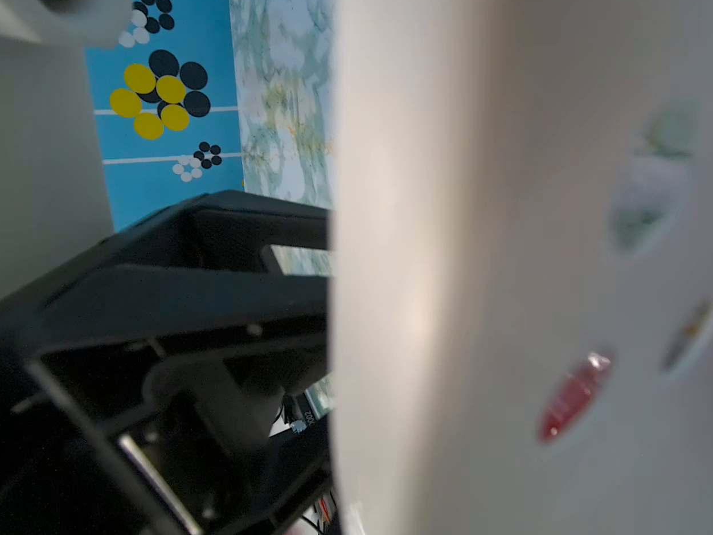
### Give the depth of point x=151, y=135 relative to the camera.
45.0 centimetres

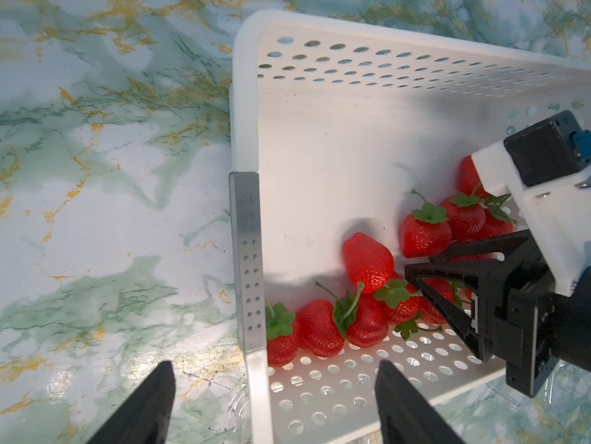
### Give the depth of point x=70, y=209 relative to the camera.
16.4 centimetres

